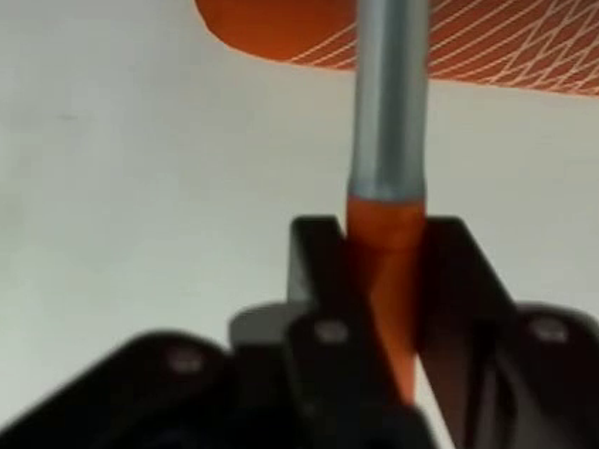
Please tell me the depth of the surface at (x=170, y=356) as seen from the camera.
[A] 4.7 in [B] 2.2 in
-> [A] 4.7 in
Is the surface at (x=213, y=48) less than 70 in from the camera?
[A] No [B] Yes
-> [B] Yes
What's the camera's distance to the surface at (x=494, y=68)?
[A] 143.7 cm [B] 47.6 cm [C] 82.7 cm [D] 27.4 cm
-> [C] 82.7 cm
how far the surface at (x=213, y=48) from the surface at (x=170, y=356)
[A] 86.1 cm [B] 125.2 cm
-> [A] 86.1 cm
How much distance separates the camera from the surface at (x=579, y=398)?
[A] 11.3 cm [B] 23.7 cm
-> [A] 11.3 cm
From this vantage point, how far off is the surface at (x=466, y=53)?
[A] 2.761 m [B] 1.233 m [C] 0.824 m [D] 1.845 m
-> [C] 0.824 m
